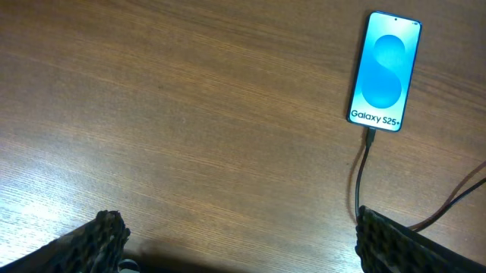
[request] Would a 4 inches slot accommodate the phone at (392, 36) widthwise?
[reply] Yes
